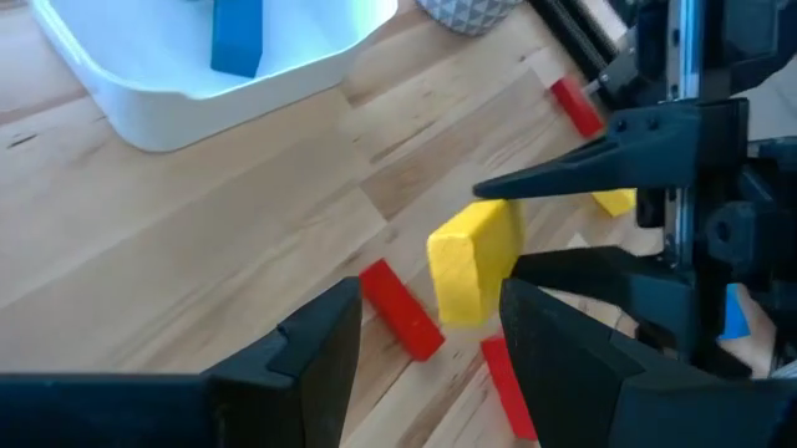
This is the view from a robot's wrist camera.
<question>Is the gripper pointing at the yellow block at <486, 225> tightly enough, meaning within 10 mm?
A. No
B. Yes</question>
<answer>A. No</answer>
